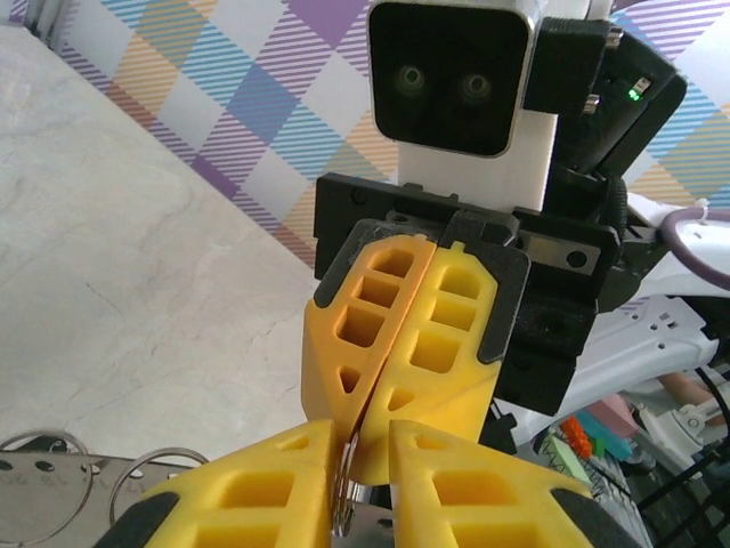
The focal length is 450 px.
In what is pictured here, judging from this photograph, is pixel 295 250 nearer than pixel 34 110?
No

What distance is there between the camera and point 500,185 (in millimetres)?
145

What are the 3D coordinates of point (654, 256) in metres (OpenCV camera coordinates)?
(0.178, -0.012, 0.267)

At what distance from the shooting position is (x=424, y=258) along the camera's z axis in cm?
12.3

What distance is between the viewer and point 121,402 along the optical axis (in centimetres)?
35.0

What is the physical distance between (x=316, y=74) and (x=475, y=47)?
0.597m

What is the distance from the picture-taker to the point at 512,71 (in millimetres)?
113

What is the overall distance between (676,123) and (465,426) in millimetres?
666

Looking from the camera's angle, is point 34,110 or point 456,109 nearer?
point 456,109

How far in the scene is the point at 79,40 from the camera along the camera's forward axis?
700 mm

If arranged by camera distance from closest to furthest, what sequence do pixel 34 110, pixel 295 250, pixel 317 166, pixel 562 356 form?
pixel 562 356 → pixel 34 110 → pixel 317 166 → pixel 295 250

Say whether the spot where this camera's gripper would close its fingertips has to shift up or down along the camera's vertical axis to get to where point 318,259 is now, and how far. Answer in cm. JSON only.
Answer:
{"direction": "up", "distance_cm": 4.1}

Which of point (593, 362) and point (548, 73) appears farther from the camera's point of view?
point (593, 362)

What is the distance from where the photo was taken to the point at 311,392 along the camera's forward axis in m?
0.108

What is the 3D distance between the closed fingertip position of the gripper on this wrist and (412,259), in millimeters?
52

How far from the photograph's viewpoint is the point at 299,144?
698mm

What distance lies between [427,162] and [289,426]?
361mm

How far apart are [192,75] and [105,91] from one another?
0.161 m

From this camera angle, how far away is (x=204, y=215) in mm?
601

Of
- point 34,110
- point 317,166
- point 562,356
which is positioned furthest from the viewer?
point 317,166

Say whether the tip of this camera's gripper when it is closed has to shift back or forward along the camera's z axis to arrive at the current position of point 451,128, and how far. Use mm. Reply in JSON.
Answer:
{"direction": "forward", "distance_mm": 38}

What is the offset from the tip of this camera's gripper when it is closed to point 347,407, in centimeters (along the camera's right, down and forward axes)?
(-0.3, -0.7, 0.3)

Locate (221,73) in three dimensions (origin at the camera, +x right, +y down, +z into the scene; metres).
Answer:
(-0.209, -0.308, 0.679)

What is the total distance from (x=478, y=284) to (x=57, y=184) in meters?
0.500

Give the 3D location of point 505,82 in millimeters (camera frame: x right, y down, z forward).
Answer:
(38, -50, 116)

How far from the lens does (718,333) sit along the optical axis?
0.383 m

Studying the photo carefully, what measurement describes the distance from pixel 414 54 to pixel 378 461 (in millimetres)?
101
